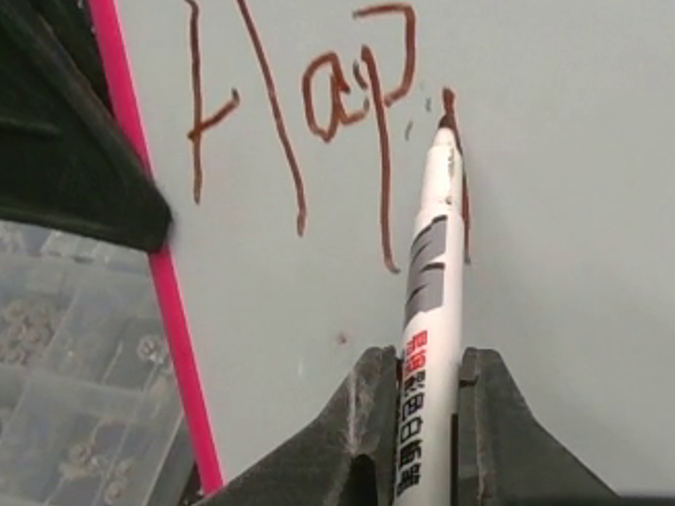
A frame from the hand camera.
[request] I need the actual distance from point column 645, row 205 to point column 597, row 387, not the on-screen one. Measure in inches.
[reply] 1.9
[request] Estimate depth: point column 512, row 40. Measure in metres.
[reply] 0.192
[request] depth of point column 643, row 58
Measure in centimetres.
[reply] 18.6
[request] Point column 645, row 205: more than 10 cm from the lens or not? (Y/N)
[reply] Y.
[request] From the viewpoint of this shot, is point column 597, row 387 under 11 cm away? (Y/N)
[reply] N.
